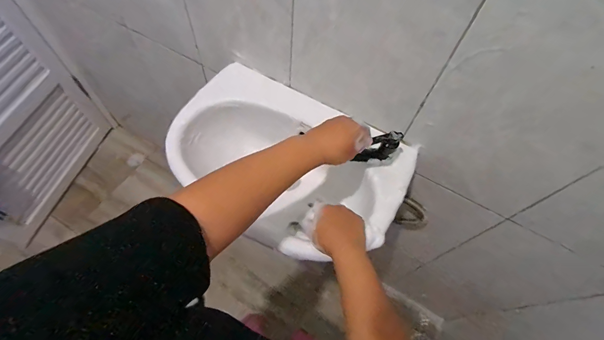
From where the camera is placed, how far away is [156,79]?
1.45m

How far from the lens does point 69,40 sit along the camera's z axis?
3.843 ft

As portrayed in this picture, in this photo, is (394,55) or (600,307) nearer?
(394,55)

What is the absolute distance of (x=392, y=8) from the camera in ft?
1.35

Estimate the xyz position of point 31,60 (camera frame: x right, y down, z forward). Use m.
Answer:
(-0.981, -0.397, 1.115)

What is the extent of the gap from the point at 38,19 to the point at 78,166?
0.62 metres

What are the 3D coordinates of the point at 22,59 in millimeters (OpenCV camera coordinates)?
(-992, -391, 1089)

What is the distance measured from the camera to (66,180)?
1.38 metres

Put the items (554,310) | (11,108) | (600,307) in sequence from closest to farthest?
1. (600,307)
2. (554,310)
3. (11,108)

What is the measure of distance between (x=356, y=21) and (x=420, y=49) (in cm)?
10.3

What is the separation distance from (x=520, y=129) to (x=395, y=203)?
20.8 centimetres

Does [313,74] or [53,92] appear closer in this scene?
[313,74]

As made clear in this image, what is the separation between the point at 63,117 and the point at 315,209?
4.370ft

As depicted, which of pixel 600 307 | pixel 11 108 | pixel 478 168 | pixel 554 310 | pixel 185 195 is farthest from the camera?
pixel 11 108

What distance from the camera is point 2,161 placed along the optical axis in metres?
1.13

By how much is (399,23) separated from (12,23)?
1283 millimetres

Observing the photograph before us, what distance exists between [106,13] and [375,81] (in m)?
1.21

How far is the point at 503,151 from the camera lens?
48.8 centimetres

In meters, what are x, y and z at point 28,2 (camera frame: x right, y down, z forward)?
(-0.911, -0.557, 1.022)

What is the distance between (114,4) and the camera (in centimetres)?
119.5

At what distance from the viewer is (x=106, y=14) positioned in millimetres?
1199

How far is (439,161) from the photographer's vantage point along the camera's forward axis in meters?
0.58

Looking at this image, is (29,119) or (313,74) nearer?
(313,74)
